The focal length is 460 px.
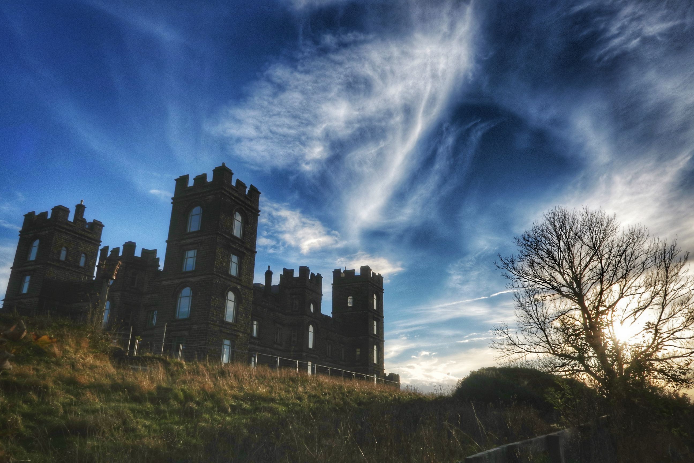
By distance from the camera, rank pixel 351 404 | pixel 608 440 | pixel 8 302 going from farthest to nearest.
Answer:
pixel 8 302, pixel 351 404, pixel 608 440

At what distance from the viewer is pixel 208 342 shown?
26125 mm

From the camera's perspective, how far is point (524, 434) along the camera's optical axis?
1191cm

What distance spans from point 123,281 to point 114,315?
8.18ft

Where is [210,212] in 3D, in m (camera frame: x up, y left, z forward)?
(1.19, 8.72, 29.31)

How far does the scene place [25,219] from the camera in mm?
39531

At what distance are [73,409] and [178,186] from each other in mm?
22666

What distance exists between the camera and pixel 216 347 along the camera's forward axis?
26.2m

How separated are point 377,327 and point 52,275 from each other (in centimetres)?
3095

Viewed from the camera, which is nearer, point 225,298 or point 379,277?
point 225,298

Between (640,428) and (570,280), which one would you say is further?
(570,280)

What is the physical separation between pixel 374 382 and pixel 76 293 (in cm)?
2468

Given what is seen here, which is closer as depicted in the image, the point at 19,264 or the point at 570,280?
the point at 570,280

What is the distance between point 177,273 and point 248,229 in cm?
551

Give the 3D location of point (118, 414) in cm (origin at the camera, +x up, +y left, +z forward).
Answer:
(-434, 543, 1092)

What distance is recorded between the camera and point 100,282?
33312mm

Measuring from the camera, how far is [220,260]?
28344 mm

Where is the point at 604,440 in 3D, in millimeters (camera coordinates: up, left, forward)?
(-4229, -5226, 9328)

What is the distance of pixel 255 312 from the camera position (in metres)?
35.5

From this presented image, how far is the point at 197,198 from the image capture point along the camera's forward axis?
3019cm

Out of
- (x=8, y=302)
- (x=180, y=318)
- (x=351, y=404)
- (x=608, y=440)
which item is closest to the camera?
(x=608, y=440)

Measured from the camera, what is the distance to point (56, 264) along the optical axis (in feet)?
122

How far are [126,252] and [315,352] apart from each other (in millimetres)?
17845
